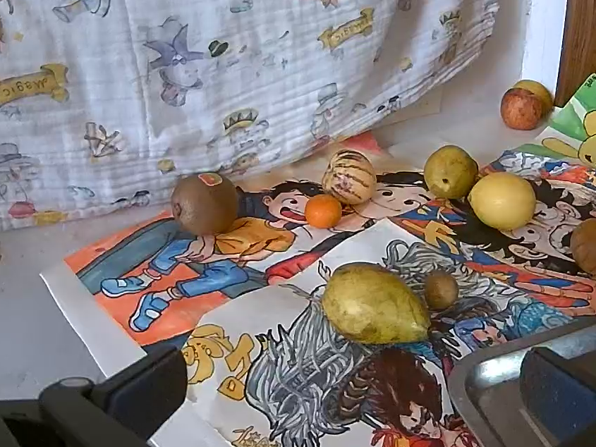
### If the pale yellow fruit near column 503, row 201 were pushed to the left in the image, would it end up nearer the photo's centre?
Yes

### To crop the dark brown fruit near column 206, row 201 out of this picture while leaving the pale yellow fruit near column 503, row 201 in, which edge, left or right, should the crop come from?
Left

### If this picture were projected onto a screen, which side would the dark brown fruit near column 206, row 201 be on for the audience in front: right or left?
Left

